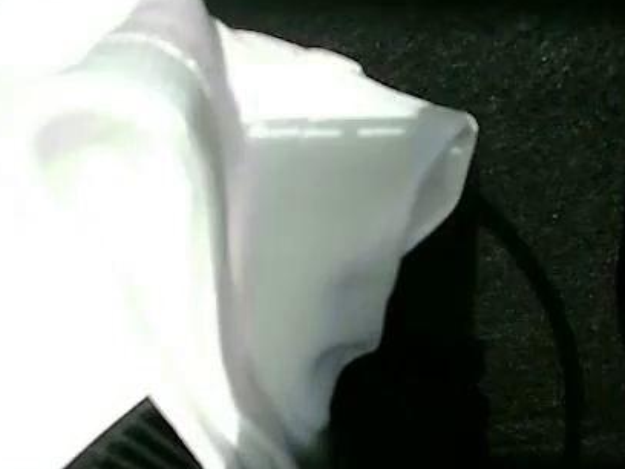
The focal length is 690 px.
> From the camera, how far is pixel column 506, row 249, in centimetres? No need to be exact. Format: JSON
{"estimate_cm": 15}
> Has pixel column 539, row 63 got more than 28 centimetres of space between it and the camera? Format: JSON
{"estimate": false}
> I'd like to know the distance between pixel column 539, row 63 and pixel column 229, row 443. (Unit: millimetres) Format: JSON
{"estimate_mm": 91}
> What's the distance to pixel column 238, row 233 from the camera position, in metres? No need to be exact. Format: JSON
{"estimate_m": 0.13}
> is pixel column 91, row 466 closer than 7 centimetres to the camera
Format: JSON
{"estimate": false}
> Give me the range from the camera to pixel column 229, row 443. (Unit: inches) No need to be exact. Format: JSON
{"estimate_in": 4}
